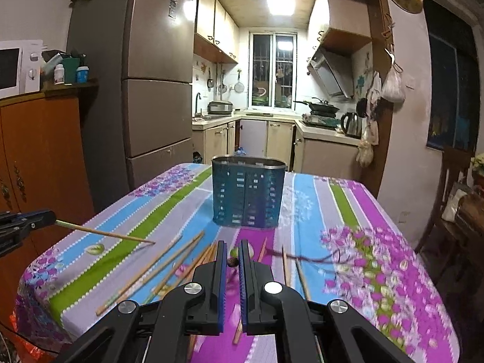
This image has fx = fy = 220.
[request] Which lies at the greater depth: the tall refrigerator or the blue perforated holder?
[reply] tall refrigerator
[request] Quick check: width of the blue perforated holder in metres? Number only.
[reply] 0.146
